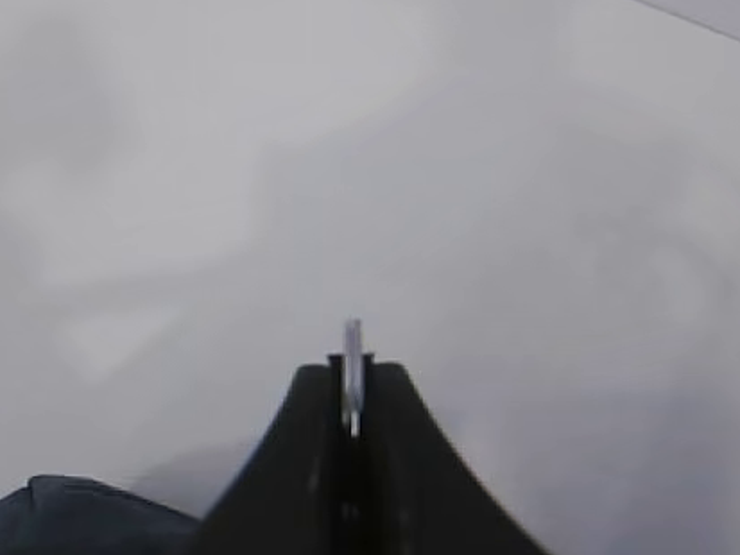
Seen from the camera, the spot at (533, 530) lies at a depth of twenty-nine centimetres.
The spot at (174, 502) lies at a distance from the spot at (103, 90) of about seventeen centimetres.
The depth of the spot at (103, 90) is thirty-six centimetres.
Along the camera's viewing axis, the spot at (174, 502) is twenty-nine centimetres out.
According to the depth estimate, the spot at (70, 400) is thirty-one centimetres from the camera.
